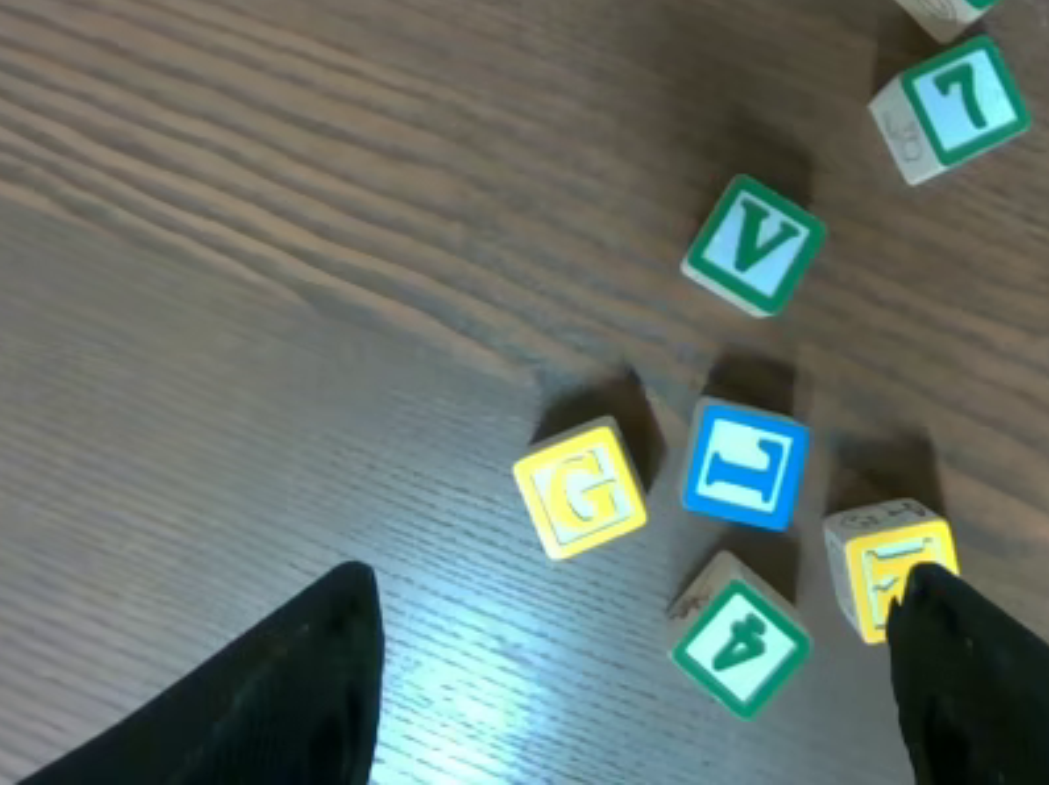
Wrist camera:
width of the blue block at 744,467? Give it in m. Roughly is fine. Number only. 0.03
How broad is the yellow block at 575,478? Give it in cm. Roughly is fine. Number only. 3
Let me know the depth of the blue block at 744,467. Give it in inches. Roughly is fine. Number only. 9
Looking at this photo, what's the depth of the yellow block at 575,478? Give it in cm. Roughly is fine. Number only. 24
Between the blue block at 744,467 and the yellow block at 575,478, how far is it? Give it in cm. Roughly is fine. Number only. 5
